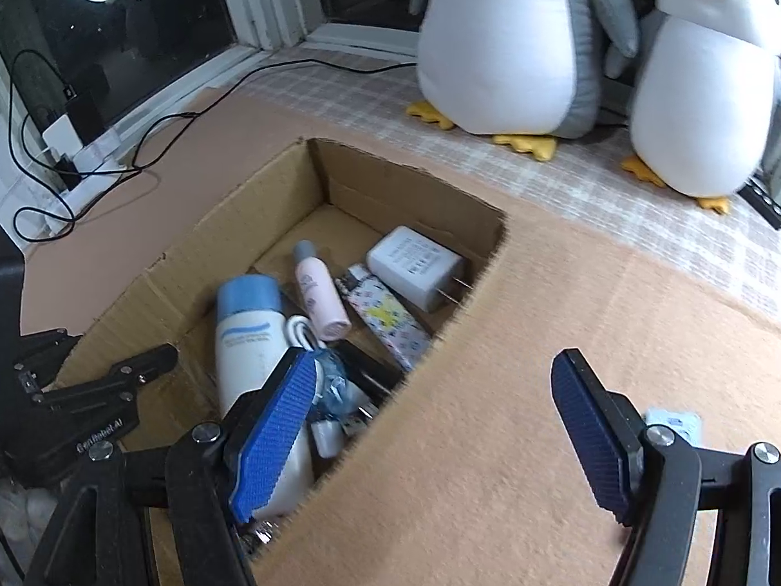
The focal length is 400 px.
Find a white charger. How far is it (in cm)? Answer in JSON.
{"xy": [418, 266], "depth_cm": 22.8}
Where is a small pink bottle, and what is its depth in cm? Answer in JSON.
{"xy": [321, 295], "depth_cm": 22.5}
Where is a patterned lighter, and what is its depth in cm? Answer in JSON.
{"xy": [392, 317], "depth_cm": 22.2}
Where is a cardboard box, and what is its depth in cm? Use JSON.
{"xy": [276, 195], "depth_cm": 26.6}
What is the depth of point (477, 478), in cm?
17.9
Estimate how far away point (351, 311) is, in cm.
23.8
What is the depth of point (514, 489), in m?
0.173
